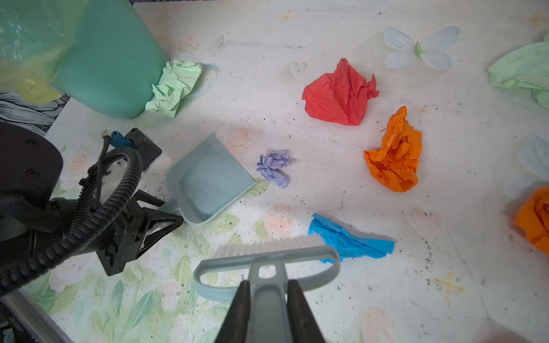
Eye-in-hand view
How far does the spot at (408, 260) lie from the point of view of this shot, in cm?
I'd say 22.3 cm.
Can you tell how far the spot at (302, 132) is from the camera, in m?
That's 0.307 m.
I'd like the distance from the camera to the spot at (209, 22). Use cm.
About 45.9 cm.
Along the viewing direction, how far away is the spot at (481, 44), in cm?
The spot at (481, 44) sits about 27.7 cm away.
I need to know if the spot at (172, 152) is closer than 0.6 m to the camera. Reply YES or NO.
YES
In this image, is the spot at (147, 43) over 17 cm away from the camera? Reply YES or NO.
YES
